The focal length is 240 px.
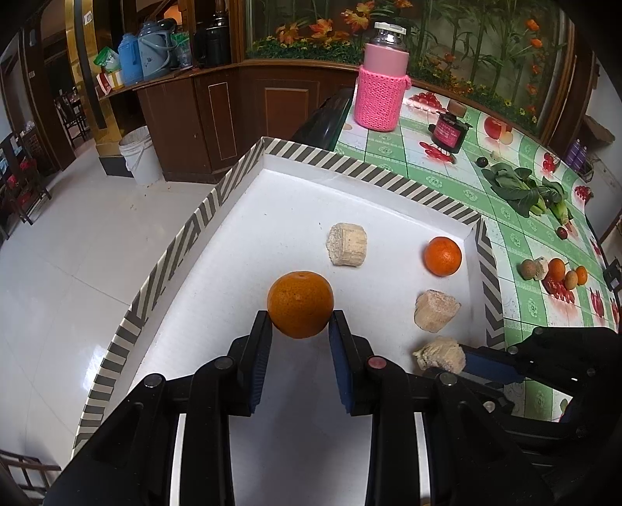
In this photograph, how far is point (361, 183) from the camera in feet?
0.670

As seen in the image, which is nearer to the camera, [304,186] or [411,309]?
[411,309]

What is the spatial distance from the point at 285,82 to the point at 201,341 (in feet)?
4.029

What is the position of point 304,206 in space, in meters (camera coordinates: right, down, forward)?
(0.004, -0.041, 0.200)

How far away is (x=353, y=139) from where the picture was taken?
1.019 ft

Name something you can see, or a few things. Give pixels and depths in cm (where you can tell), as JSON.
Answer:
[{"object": "white tray", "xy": [295, 202], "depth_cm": 20.1}, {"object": "green tablecloth", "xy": [516, 248]}, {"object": "orange", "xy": [300, 303], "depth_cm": 10.6}]

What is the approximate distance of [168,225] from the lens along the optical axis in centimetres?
118.0

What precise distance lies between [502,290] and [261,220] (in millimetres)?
240

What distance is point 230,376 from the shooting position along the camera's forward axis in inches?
2.89

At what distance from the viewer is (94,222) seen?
120.2 cm

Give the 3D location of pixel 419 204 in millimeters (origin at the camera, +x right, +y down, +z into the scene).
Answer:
(110, -46, 197)

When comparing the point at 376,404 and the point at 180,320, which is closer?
the point at 376,404

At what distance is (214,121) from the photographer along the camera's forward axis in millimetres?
1105

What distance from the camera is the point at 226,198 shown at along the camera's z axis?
171 millimetres

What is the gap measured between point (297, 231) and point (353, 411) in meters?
0.139

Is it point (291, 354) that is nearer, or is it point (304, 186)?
point (291, 354)

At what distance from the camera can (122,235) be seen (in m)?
1.133

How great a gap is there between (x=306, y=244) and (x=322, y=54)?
1160 millimetres
